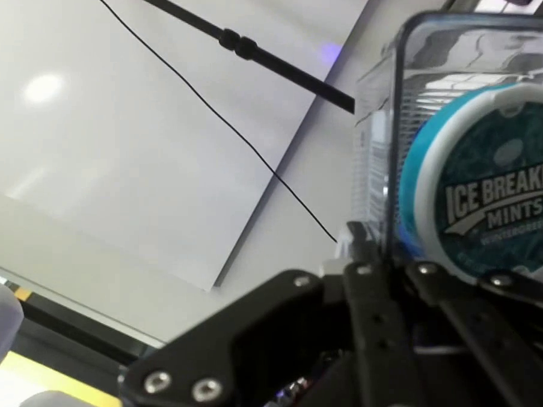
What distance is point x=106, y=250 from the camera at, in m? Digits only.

1.247

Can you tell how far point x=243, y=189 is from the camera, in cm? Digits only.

112.7

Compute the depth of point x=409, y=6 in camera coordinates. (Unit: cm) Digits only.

92.2

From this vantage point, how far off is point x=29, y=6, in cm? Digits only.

100.1

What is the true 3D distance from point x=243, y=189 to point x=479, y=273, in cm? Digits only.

98.8

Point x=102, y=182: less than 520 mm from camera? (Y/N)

N

